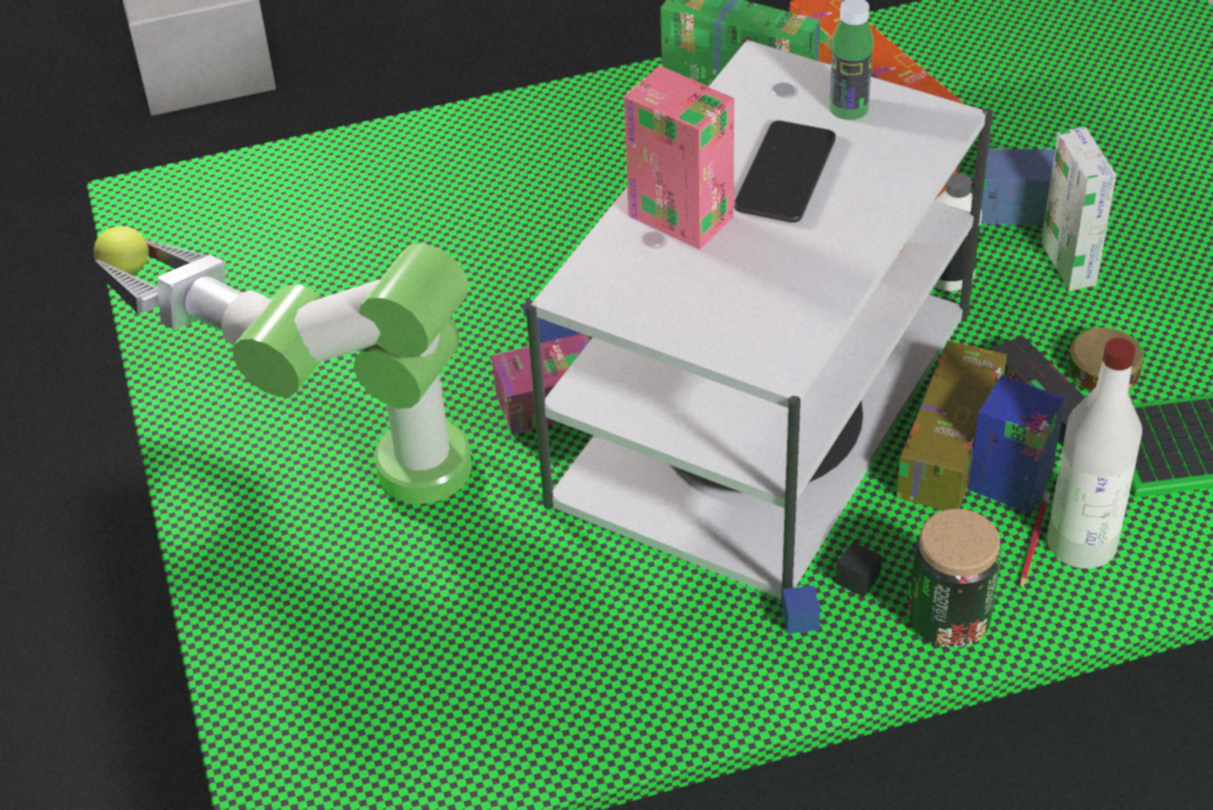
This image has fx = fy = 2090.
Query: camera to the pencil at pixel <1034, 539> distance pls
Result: approx. 2.31m
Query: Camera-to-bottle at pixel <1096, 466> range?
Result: approx. 2.17m
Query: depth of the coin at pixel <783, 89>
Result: approx. 2.37m
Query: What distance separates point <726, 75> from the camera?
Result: approx. 2.40m
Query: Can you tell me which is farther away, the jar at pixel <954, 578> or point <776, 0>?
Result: point <776, 0>
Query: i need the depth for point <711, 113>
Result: approx. 2.09m
